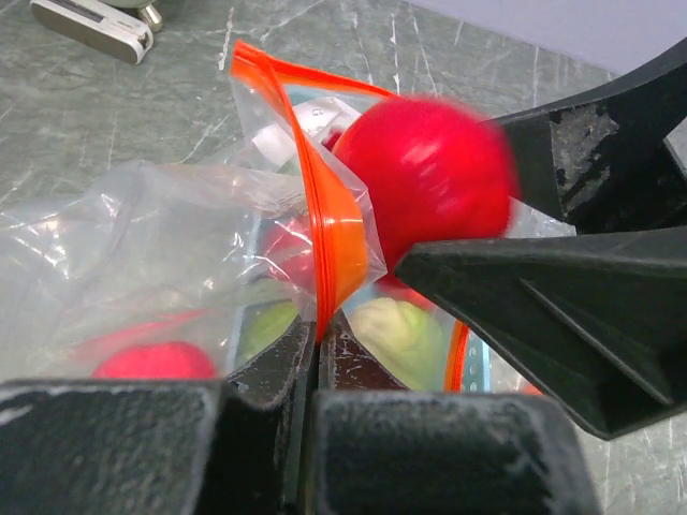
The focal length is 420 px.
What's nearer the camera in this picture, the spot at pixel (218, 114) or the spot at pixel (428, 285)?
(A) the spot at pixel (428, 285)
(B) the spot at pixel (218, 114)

(A) the spot at pixel (428, 285)

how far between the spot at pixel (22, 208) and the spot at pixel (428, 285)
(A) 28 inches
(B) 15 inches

(B) 15 inches

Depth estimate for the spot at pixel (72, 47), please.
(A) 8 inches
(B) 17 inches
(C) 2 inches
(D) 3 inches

(B) 17 inches

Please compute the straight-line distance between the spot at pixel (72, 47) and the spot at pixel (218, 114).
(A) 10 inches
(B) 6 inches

(B) 6 inches

